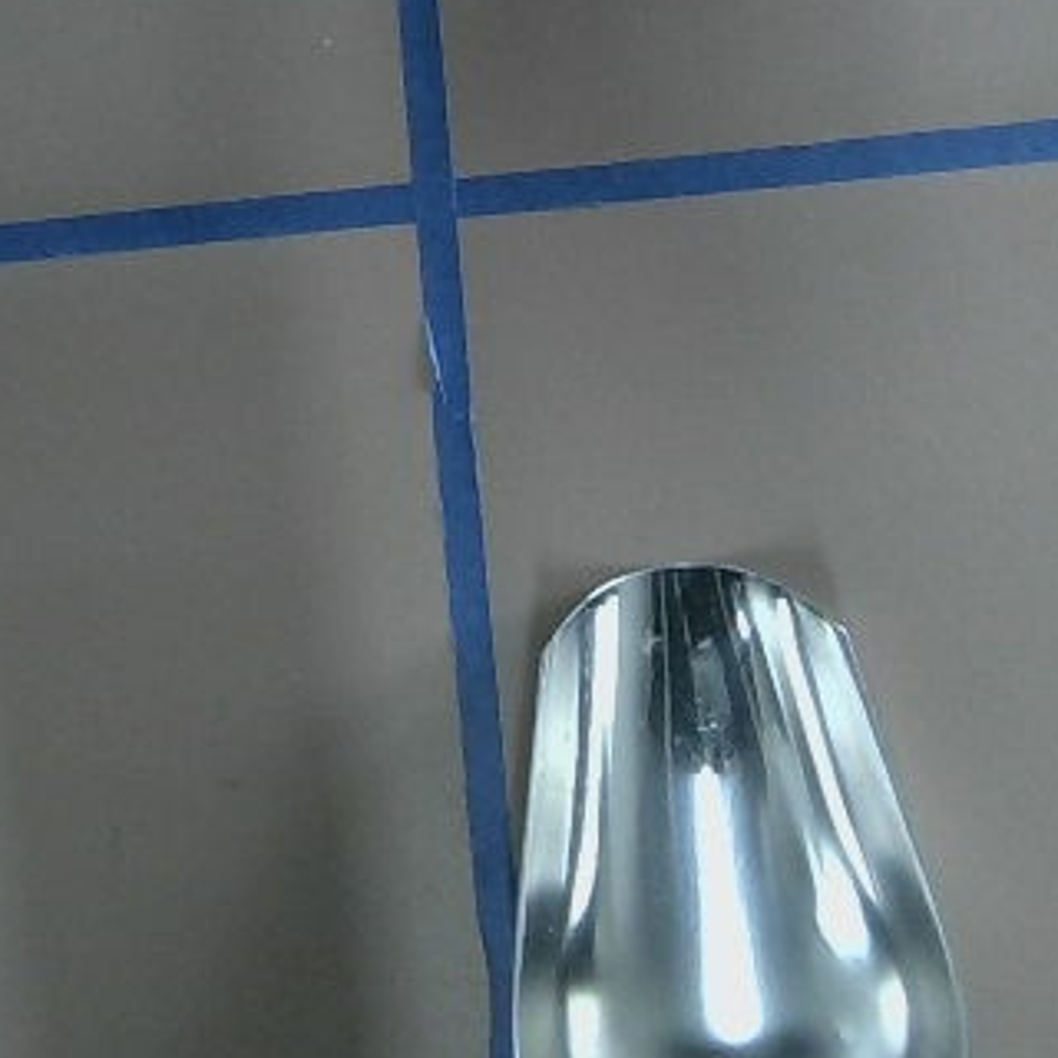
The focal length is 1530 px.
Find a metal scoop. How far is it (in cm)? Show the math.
Pixel: (722, 891)
Edges: (520, 841), (914, 841)
Size in pixels = 914 − 520 = 394 px
Physical size ≈ 9.0 cm
Depth = focal length × physical size ÷ size in pixels = 1530 × 9.0 ÷ 394 = 34.9 cm
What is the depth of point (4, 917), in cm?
38.0
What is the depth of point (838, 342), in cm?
36.9
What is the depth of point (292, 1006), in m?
0.376
